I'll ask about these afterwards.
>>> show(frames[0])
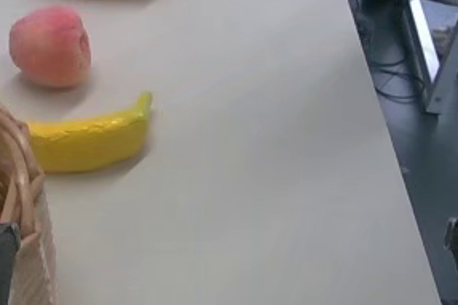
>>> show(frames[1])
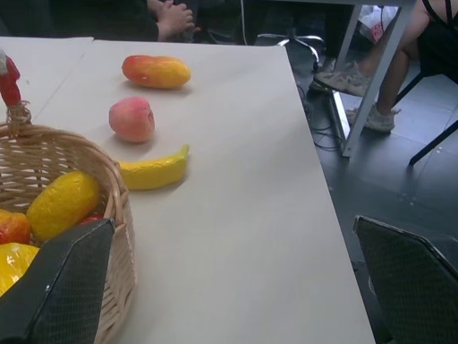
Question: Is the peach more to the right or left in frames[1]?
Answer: Left

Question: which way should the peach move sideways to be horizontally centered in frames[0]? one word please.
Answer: Right

